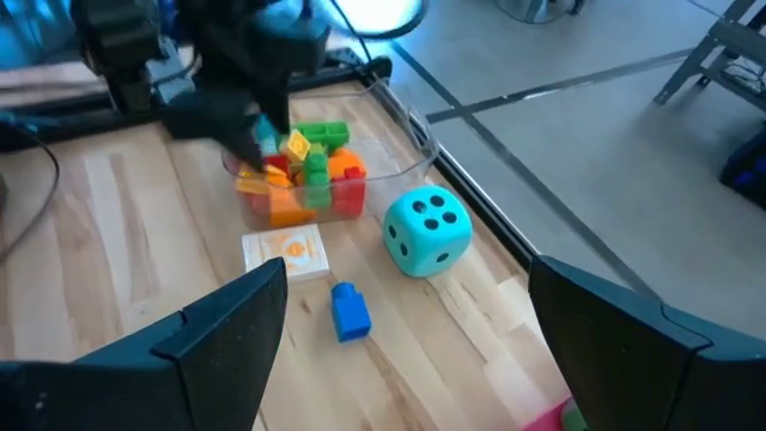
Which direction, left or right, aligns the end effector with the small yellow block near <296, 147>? left
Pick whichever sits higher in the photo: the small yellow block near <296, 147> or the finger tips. the small yellow block near <296, 147>
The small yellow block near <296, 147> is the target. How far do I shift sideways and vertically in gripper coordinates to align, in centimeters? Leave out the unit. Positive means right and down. -12.5, 4.7
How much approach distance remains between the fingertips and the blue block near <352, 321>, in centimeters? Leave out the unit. 24.2
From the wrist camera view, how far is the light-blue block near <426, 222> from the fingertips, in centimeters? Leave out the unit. 33.7
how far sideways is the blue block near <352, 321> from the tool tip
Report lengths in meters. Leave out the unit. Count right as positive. -0.041
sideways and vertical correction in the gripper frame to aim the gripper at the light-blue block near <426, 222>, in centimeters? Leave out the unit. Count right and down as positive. 4.0, 11.1
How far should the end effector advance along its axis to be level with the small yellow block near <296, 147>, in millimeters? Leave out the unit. 420
